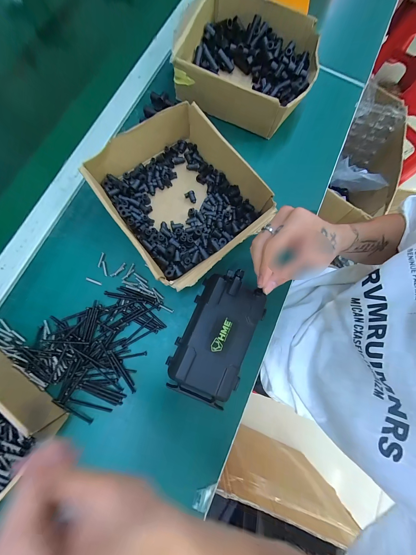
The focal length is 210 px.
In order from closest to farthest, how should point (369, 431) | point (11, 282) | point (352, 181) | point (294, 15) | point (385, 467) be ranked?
point (385, 467), point (369, 431), point (11, 282), point (294, 15), point (352, 181)

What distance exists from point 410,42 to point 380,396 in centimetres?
175.0

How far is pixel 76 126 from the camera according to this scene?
4.015ft

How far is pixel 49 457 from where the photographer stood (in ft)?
0.511

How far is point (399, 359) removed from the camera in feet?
0.767

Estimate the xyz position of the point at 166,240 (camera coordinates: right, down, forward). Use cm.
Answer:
(-6.7, -5.9, 33.9)

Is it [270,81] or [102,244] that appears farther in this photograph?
[270,81]

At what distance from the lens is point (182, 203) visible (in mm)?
370

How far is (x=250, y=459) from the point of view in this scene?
0.629m

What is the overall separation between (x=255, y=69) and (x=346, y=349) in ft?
1.810

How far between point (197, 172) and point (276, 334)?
344 mm

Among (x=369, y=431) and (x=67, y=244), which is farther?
(x=67, y=244)

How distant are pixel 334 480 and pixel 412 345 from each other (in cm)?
95.5

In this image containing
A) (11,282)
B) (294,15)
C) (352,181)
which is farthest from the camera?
(352,181)

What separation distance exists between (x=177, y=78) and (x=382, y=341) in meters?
0.523

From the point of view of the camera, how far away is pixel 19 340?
30.7 centimetres

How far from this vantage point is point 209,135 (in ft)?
1.110

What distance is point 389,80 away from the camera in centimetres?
121.3

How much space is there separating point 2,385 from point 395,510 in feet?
1.514

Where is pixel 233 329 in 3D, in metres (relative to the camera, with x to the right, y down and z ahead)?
(0.037, 0.076, 0.308)

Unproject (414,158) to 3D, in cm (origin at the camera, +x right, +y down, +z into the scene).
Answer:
(97.1, -56.1, 99.8)

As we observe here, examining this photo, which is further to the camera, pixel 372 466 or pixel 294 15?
pixel 294 15

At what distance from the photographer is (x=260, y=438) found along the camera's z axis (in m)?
0.864
